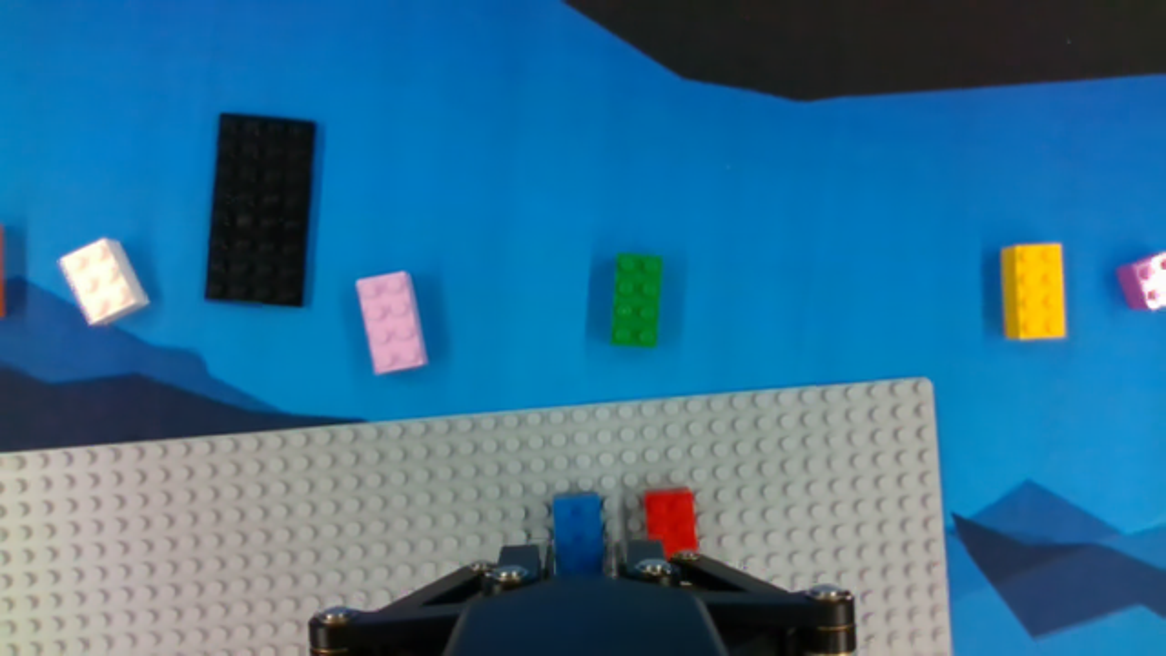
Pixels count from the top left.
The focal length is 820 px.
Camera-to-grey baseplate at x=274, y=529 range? 11.1 inches
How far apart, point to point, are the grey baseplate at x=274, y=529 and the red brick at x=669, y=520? 5.3 inches
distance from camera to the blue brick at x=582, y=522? 10.8 inches
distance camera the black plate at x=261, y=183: 11.0 inches
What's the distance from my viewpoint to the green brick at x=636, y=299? 10.9 inches
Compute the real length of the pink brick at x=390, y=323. 1.3 inches
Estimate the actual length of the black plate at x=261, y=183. 2.5 inches
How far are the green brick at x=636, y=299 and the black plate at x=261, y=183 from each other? 5.2 inches
